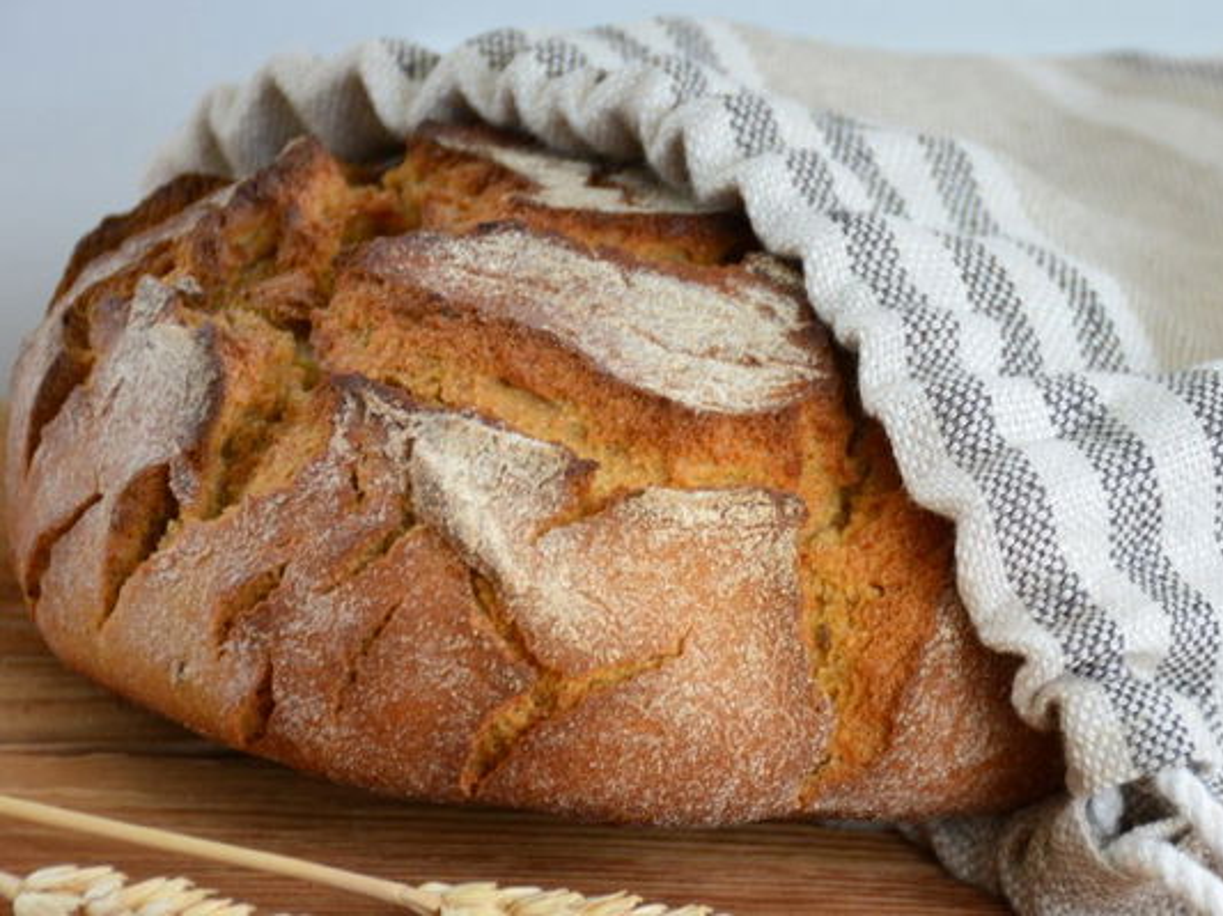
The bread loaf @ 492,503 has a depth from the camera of 59.4 centimetres.
